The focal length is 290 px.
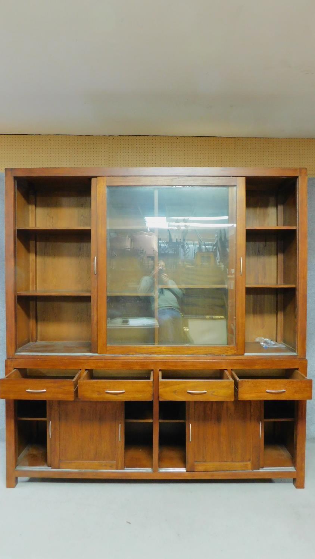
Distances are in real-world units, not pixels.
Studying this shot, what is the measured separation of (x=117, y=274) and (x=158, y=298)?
355 mm

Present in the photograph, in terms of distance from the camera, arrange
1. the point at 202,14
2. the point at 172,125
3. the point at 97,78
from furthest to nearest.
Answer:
the point at 172,125, the point at 97,78, the point at 202,14

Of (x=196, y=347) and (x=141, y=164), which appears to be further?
(x=141, y=164)

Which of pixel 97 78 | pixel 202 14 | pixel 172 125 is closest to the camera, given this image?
pixel 202 14

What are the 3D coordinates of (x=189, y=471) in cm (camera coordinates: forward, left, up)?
(205, -23, -137)

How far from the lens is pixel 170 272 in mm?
2193

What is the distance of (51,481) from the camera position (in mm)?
2135

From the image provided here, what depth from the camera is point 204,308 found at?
2.22 metres

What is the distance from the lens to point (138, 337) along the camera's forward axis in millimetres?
2168

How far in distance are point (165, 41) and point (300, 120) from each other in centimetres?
135

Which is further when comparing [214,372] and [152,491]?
[214,372]

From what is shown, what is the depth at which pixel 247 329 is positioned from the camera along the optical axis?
2525mm

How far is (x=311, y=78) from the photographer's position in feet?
5.99

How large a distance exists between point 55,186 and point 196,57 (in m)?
1.42

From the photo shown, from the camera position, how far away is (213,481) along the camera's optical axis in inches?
83.7

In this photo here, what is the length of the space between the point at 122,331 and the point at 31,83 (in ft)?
5.86

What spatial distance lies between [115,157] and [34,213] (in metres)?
0.86

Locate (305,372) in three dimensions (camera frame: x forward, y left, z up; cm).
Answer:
(207, -106, -67)

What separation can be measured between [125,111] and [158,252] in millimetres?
1097

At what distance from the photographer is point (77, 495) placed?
6.52 ft

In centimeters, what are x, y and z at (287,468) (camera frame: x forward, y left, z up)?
(208, -93, -136)

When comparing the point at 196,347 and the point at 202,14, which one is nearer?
the point at 202,14

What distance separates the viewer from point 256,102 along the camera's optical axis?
6.82 feet
